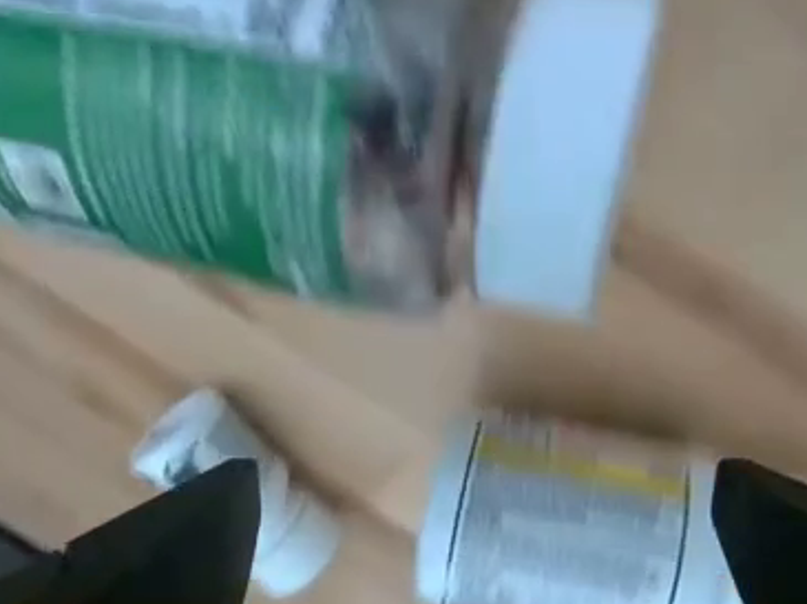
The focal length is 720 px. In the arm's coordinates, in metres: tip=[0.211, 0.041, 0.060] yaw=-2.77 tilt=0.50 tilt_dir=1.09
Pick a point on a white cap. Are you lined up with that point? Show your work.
White cap: pixel (578, 63)
Spot straight below the gripper: (594, 262)
Offset right in the picture ~ 0.001 m
Offset up in the picture ~ 0.057 m
Picture right, in the arm's axes = (cos(yaw), sin(yaw)) = (cos(-2.77), sin(-2.77)) = (-0.932, -0.363)
Picture up, in the arm's axes = (-sin(yaw), cos(yaw)) = (0.363, -0.932)
Move = offset right * picture right + offset up * picture up = 0.001 * (-0.932, -0.363) + 0.057 * (0.363, -0.932) = (0.020, -0.053) m
New position = tip + move = (0.211, 0.041) + (0.020, -0.053) = (0.231, -0.012) m
Distance to move = sqrt(0.020**2 + (-0.053)**2) = 0.057 m
Lined up (within 0.02 m)? 0.057 >= 0.02, so no
